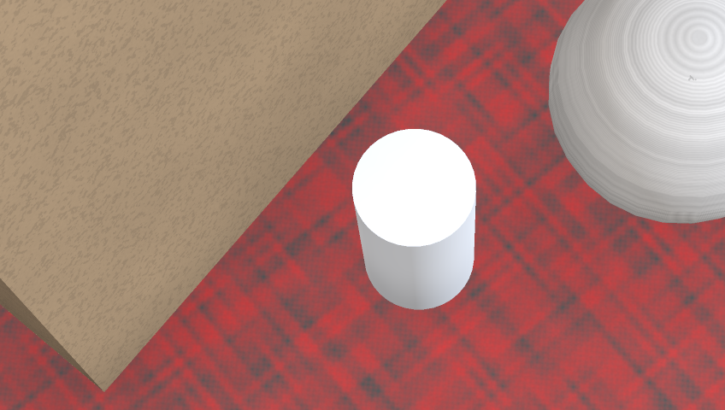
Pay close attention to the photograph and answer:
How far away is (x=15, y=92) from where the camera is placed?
0.344 m

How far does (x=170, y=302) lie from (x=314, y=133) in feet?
0.206

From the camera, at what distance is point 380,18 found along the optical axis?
50.1cm

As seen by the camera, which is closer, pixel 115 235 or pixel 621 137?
pixel 115 235

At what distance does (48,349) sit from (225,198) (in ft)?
0.238

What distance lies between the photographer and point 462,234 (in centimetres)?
46.4

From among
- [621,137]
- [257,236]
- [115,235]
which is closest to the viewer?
[115,235]

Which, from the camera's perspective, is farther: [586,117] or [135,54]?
[586,117]

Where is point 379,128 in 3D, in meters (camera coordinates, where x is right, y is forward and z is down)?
(0.005, 0.532, -0.022)

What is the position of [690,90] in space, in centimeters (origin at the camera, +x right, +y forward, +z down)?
(8.2, 45.7, -2.9)

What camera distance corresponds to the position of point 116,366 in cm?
50.7

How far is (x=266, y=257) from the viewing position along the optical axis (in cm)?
52.2

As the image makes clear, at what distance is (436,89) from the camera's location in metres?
0.535

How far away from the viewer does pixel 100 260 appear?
441mm

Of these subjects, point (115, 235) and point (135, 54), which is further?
point (115, 235)

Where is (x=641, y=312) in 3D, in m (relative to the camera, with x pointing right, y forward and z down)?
(0.078, 0.512, 0.030)

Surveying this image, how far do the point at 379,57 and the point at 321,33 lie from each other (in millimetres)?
58

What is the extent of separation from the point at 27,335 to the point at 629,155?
17.8 cm

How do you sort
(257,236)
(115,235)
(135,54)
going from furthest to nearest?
(257,236), (115,235), (135,54)

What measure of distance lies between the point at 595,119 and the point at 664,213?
0.033 metres

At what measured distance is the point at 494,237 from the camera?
1.709 feet

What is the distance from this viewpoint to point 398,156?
46.2 cm
